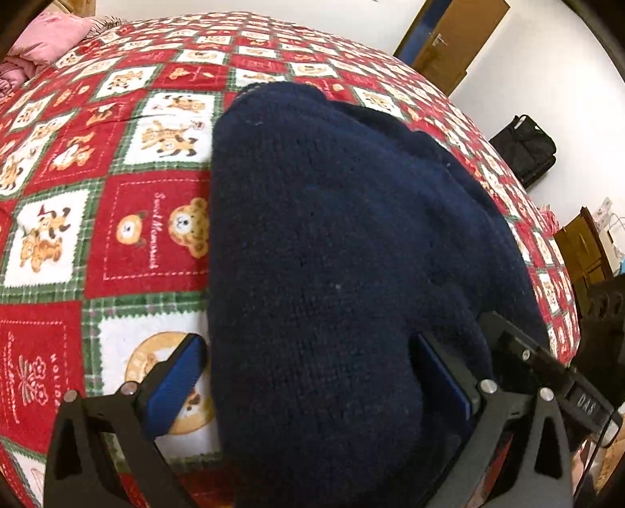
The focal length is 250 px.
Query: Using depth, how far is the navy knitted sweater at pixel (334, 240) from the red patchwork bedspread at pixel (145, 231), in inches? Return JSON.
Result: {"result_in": 4.3}
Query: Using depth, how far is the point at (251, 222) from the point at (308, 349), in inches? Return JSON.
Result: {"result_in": 2.0}
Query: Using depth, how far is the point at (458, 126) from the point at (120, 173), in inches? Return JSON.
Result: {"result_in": 28.1}
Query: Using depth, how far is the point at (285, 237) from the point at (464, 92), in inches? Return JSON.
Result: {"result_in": 120.6}
